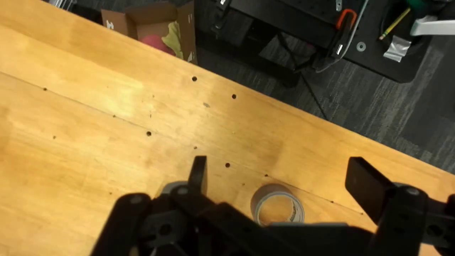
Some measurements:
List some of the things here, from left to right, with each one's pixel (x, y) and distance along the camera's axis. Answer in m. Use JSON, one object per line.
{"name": "cardboard box", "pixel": [137, 23], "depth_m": 1.308}
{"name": "red object", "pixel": [155, 41], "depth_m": 1.346}
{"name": "yellow cloth", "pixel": [172, 40], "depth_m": 1.336}
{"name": "roll of tape", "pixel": [265, 192], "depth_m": 0.474}
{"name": "metal washer", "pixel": [361, 46], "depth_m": 0.538}
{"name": "silver tape piece", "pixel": [399, 47], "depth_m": 0.533}

